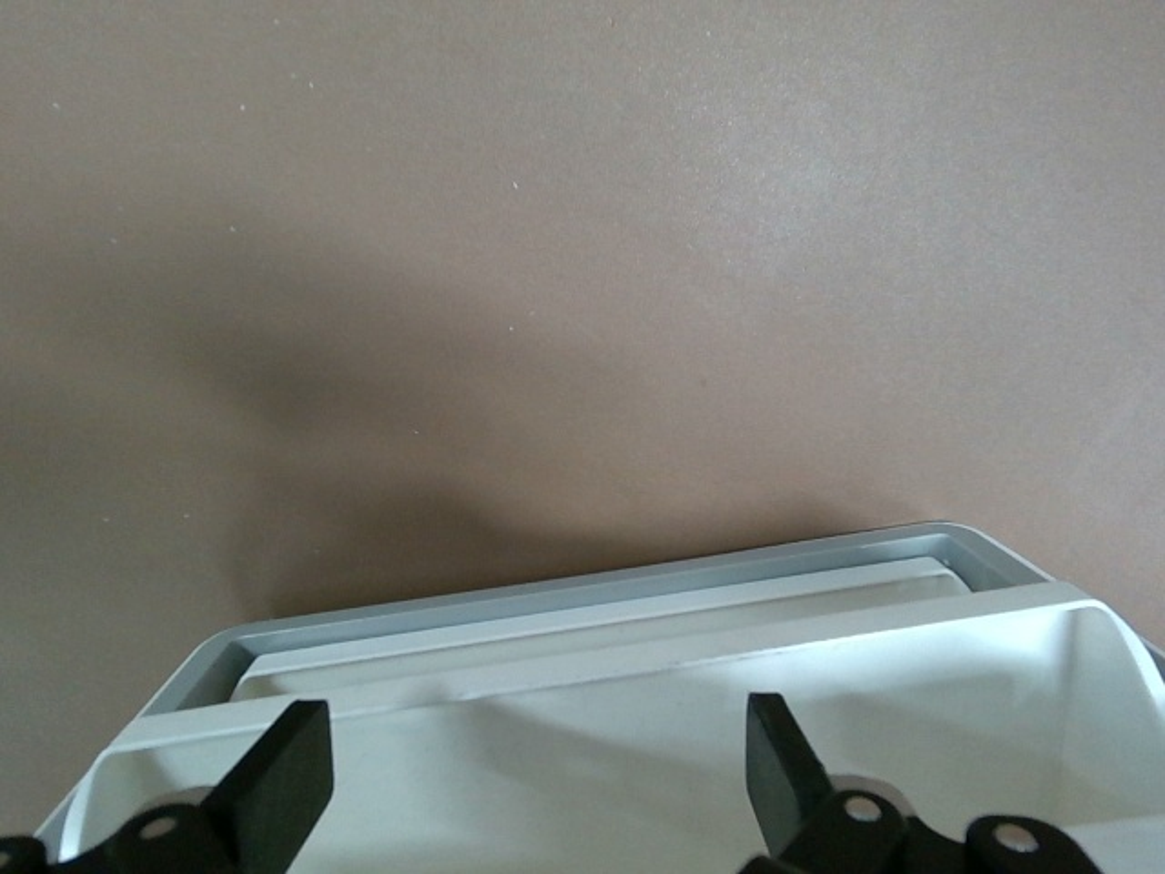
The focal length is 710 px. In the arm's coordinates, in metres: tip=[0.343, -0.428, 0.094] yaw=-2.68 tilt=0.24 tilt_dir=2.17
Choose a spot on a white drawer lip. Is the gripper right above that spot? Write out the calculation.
White drawer lip: at (601, 720)
Where the gripper would land: (544, 706)
Error right in the image ≈ 0.013 m
Error up in the image ≈ -0.004 m
Image right, in the arm's axes = (cos(yaw), sin(yaw)) = (cos(-2.68), sin(-2.68)) = (-0.895, -0.445)
Image up, in the arm's axes = (-sin(yaw), cos(yaw)) = (0.445, -0.895)
Move = error right × image right + error up × image up = 0.013 × (-0.895, -0.445) + (-0.004) × (0.445, -0.895) = (-0.013, -0.002) m
Target = tip + move = (0.343, -0.428) + (-0.013, -0.002) = (0.330, -0.430) m
Length of the move = √((-0.013)² + (-0.002)²) = 0.013 m
Lined up (within 0.02 m)? 0.013 < 0.02, so yes
